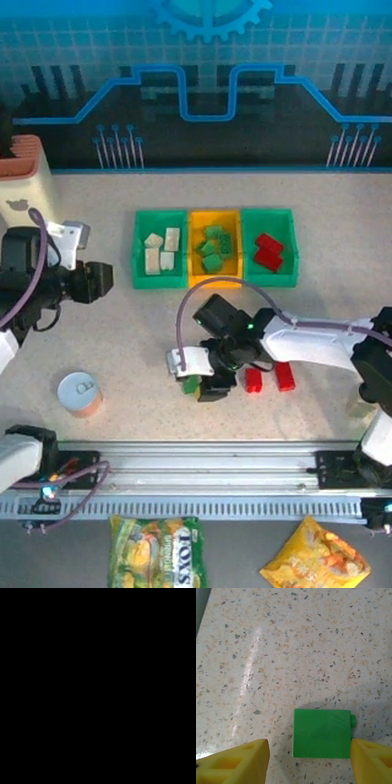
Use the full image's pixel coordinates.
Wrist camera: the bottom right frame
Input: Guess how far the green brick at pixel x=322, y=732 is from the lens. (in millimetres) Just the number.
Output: 102
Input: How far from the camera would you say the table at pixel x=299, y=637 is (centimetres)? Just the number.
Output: 12.6
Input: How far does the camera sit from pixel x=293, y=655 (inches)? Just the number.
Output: 4.9
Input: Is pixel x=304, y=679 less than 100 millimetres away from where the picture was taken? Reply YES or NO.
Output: NO
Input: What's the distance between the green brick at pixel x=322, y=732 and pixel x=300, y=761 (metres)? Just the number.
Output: 0.031
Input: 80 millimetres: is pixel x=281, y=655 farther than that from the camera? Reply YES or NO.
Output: YES
